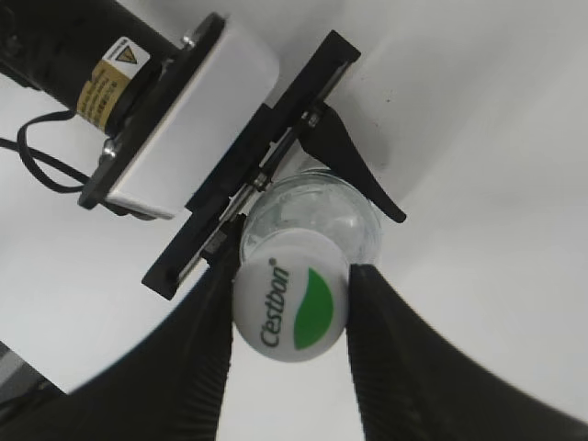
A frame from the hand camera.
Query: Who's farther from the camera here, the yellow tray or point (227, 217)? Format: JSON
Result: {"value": null}
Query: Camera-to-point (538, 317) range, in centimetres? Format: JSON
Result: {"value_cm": 27.2}
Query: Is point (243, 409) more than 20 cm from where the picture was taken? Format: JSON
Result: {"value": true}
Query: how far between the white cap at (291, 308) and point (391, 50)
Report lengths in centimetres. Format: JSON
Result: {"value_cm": 20.7}
